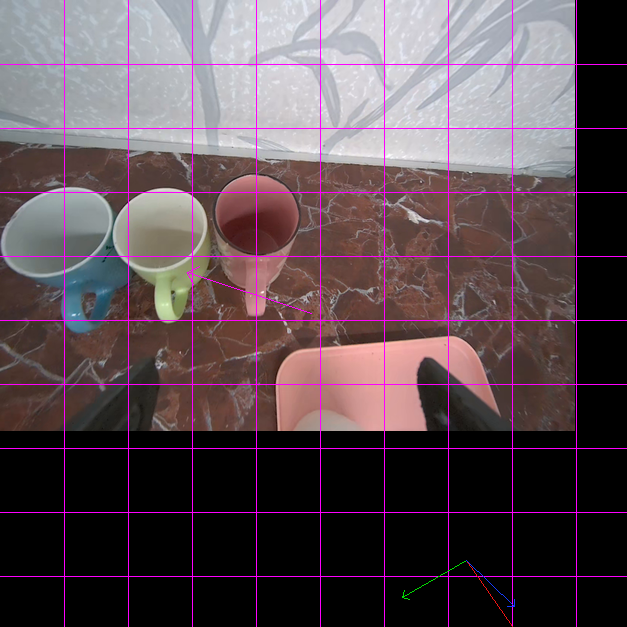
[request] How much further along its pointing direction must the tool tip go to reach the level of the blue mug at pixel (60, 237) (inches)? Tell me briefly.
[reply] 6.9 inches ahead.
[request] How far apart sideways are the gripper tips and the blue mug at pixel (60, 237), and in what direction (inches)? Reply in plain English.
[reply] 9.2 inches left to line up with the blue mug at pixel (60, 237).
